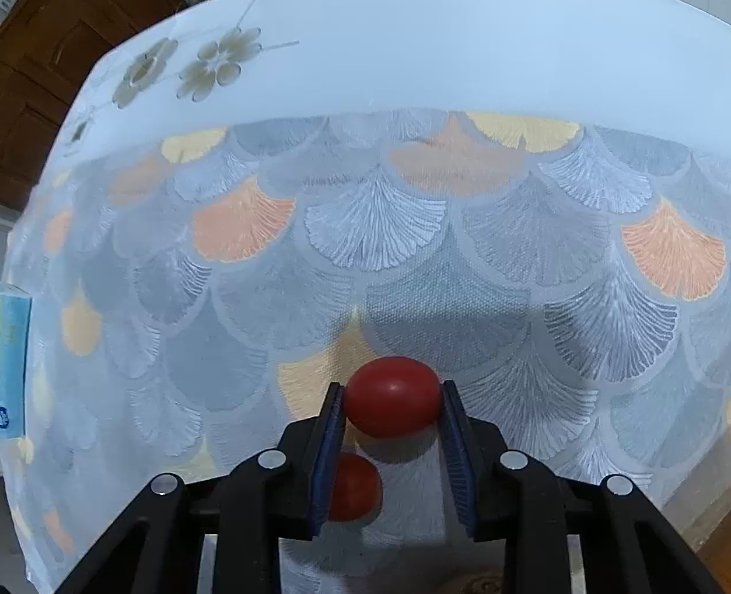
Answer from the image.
If I'm looking through this camera, how far away is the fan-pattern cloth at [387, 234]?
A) 0.068 m
B) 0.274 m
C) 0.034 m
D) 0.136 m
D
How far does pixel [478, 509] lie from the point of view of this shot?
A) 0.066 m
B) 0.034 m
C) 0.127 m
D) 0.244 m
A
Who's farther from the camera here, pixel [253, 306] or pixel [133, 48]?
A) pixel [133, 48]
B) pixel [253, 306]
A
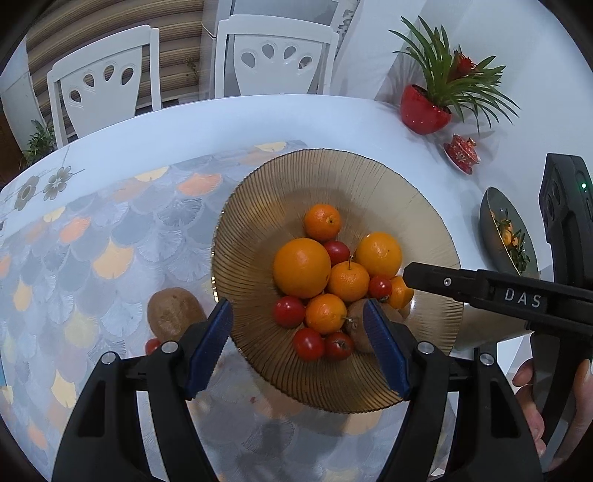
If I'm looking through this camera, how far away is the fruit bowl at [426, 230]?
A) 0.558 m
B) 0.257 m
B
How far does pixel [176, 99] lie from the point of view of this shot?
A) 2.998 m
B) 1.250 m
C) 1.936 m
B
Who's farther from the camera here, the white bench at [185, 126] or pixel [258, 230]?
A) the white bench at [185, 126]
B) pixel [258, 230]
A
